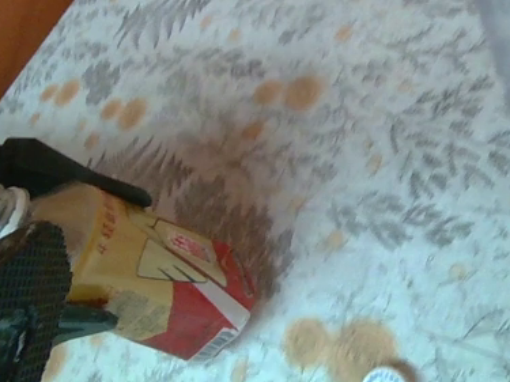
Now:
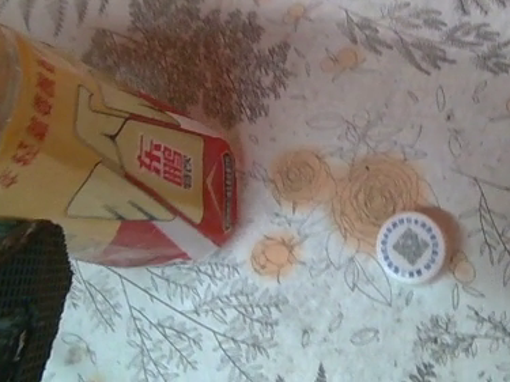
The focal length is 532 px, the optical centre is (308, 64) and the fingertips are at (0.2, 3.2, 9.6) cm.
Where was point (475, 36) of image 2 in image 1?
[425, 215]
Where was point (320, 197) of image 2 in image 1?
[320, 359]
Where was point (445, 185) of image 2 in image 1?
[410, 341]
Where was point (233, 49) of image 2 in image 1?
[252, 238]
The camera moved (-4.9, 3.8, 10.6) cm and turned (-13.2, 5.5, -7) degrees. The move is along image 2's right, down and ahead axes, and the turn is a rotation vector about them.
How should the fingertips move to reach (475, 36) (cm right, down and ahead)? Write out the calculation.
In image 1: (425, 215)
Lens distortion: small
Corrected for the turn = (425, 215) rotated by (13.2, -5.5, 7) degrees = (358, 97)
Parallax in x = 358 - 475 = -117 px
Pixels from centre = 358 - 308 = 50 px
Depth = (focal length * move right - pixels from centre * move ahead) / parallax = (532 * (-4.9) - 50 * 10.6) / (-117) = (-2606.8 - 530) / (-117) = -3136.8 / (-117) = 26.8 cm
Right of the camera = (x - centre x) * depth / focal length = (475 - 308) * 26.8 / 532 = 8.4 cm
Down from the camera = (y - centre y) * depth / focal length = (36 - 64) * 26.8 / 532 = -1.4 cm
From the fingertips = (right, down, depth) - fingertips = (8.4, -1.4, 26.8) - (0.2, 3.2, 9.6) = (8.2, -4.6, 17.2) cm
Would the fingertips close on that exact spot? no
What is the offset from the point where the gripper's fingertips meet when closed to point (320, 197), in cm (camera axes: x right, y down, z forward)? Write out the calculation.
In image 1: (320, 359)
Lens distortion: small
Corrected for the turn = (320, 359) rotated by (13.2, -5.5, 7) degrees = (244, 212)
Parallax in x = 244 - 320 = -76 px
Pixels from centre = 244 - 308 = -64 px
Depth = (focal length * move right - pixels from centre * move ahead) / parallax = (532 * (-4.9) - (-64) * 10.6) / (-76) = (-2606.8 - (-678.4)) / (-76) = -1928.4 / (-76) = 25.4 cm
Right of the camera = (x - centre x) * depth / focal length = (320 - 308) * 25.4 / 532 = 0.6 cm
Down from the camera = (y - centre y) * depth / focal length = (197 - 64) * 25.4 / 532 = 6.3 cm
From the fingertips = (right, down, depth) - fingertips = (0.6, 6.3, 25.4) - (0.2, 3.2, 9.6) = (0.4, 3.1, 15.8) cm
Would the fingertips close on that exact spot? no
